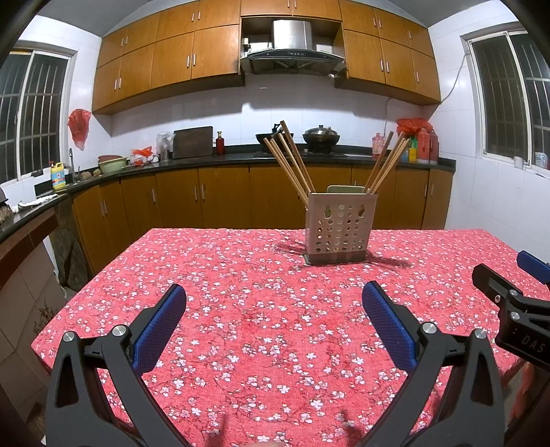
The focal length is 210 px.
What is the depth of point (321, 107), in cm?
181.2
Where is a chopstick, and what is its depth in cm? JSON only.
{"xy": [291, 140], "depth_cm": 33.6}
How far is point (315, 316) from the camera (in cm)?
27.3
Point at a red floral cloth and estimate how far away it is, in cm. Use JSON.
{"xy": [274, 351], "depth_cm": 21.8}
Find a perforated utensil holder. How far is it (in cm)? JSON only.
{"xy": [339, 219], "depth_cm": 37.2}
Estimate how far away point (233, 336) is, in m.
0.239
